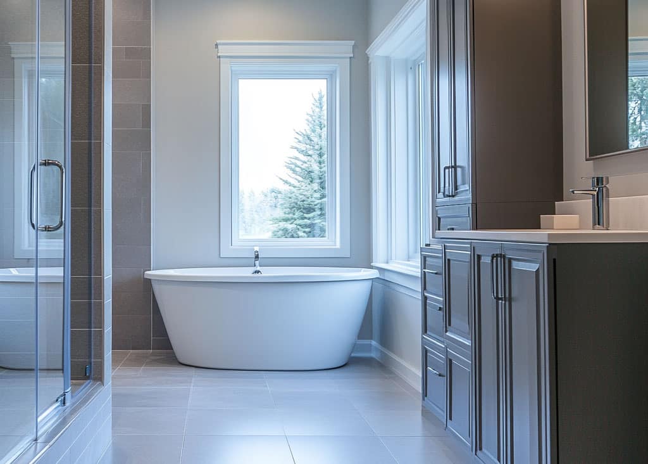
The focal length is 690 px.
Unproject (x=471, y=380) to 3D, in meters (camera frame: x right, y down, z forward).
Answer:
(0.55, 0.55, 2.59)

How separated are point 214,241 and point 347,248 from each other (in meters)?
1.03

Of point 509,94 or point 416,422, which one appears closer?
point 509,94

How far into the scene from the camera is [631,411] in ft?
5.99

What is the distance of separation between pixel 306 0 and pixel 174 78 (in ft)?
3.89

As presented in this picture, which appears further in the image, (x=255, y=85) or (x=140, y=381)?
(x=255, y=85)

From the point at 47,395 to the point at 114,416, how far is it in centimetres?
119

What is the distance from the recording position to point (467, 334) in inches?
107

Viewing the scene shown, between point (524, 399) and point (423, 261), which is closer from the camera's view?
point (524, 399)

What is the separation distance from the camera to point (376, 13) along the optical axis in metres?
5.11

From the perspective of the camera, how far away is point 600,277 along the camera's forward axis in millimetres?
1849

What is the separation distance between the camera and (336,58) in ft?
17.7

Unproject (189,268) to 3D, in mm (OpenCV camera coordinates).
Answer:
(-1021, 276, 5273)

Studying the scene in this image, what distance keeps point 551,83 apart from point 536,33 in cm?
21

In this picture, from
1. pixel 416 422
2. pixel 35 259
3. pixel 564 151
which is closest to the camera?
pixel 35 259

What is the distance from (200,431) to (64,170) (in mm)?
1359

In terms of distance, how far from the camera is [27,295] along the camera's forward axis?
2.07 m

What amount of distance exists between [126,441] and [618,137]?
2.34 m

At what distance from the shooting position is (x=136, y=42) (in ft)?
17.1

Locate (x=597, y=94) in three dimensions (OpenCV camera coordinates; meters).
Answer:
(0.98, -0.49, 2.48)

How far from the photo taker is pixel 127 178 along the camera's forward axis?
5199 mm

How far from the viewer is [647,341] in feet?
6.00

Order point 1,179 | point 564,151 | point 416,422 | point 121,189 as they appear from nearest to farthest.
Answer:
point 1,179, point 564,151, point 416,422, point 121,189
